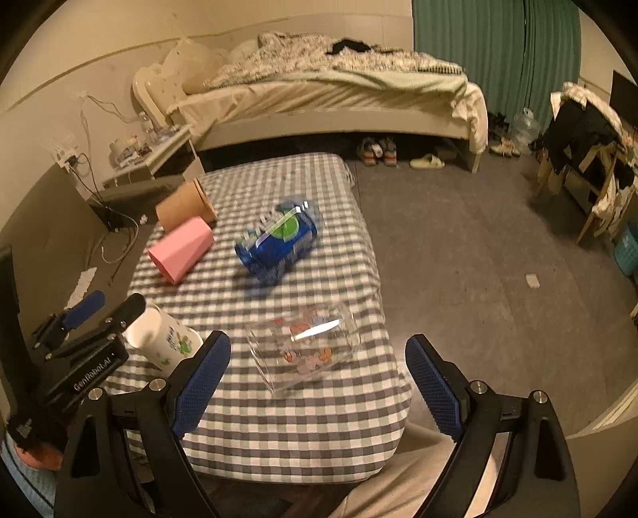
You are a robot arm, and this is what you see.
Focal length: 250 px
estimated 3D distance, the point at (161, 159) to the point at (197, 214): 93.1 cm
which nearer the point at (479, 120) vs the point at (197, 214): the point at (197, 214)
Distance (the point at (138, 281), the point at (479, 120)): 168.8 cm
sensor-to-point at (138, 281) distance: 33.8 cm
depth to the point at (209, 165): 148.3 cm
